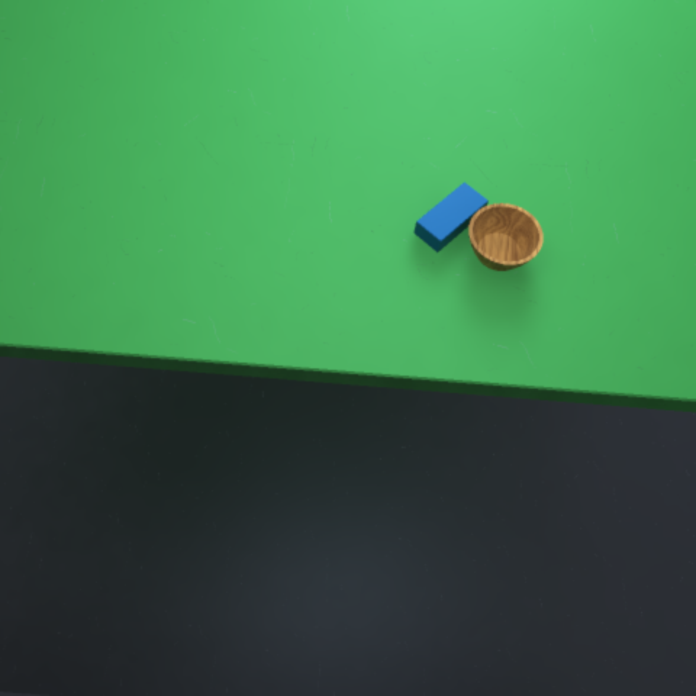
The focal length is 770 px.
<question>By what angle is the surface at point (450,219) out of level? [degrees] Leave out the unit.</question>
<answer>1</answer>
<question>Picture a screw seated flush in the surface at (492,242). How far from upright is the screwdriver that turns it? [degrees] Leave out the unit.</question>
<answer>1</answer>
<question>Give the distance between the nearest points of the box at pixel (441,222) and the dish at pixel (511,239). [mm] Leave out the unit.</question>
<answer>8</answer>
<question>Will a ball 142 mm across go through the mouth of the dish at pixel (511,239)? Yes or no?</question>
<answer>no</answer>
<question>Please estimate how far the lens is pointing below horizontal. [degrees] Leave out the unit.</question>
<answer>63</answer>
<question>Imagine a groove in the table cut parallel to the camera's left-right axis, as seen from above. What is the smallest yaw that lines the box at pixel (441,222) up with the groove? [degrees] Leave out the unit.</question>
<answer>45</answer>
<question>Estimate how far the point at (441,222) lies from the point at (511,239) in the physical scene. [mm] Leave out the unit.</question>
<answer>83</answer>
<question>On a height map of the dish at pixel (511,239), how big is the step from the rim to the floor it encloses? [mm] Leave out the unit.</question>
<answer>31</answer>
